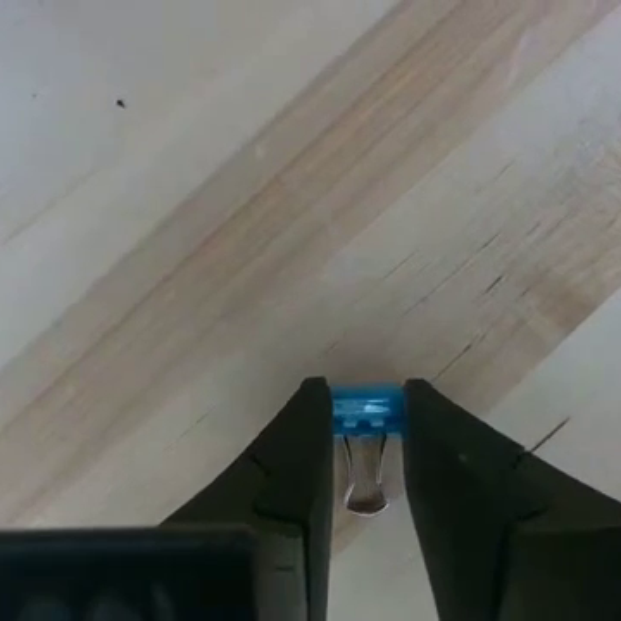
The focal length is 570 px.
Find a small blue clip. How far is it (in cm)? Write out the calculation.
Pixel: (368, 406)
Edges: (367, 384), (370, 436)
Size in pixels = √((370 - 367)² + (436 - 384)²) = 52 px
Real size ≈ 1.0 cm
Distance from the camera = focal length · real size / size in pixels = 570 · 1.0 / 52 = 11.0 cm
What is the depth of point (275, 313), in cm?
11.8
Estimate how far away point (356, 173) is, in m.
0.120
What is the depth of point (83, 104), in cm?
12.1
